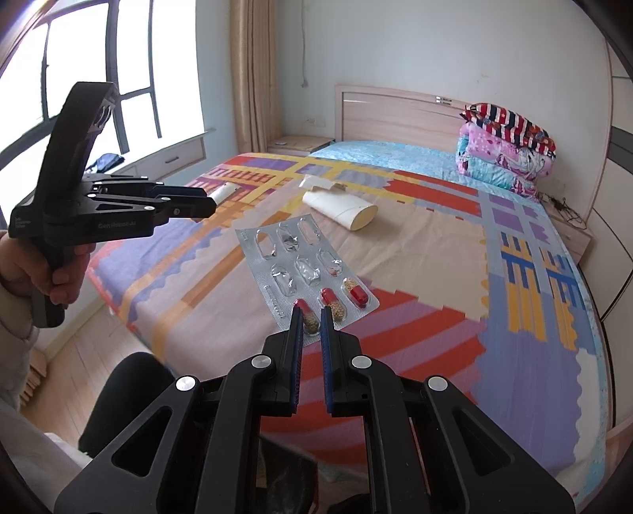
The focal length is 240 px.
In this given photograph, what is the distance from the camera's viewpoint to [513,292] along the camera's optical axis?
8.50 inches

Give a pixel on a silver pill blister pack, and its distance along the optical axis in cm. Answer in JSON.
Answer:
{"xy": [304, 269], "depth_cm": 15.1}

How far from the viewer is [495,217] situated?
334 millimetres

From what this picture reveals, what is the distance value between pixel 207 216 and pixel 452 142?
6.399 ft

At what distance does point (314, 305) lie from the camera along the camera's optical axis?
0.434ft

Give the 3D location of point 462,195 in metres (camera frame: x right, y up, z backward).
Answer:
(0.279, 0.119, -0.391)

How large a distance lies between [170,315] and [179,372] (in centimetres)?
6.2

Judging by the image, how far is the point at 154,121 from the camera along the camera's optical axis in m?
1.58

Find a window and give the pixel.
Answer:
(99, 75)

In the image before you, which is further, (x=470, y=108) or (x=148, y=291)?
(x=470, y=108)

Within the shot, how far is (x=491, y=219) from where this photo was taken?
12.98 inches

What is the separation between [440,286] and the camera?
0.24 meters

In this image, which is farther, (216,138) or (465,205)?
(216,138)

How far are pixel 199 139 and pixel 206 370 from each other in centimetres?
176.0

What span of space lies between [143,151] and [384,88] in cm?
187.3

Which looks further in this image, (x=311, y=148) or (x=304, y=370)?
(x=311, y=148)

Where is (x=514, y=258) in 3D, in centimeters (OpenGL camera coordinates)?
(27.9, 0.0, -25.8)

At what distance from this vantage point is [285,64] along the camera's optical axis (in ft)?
5.64

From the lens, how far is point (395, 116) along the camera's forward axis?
1.62m
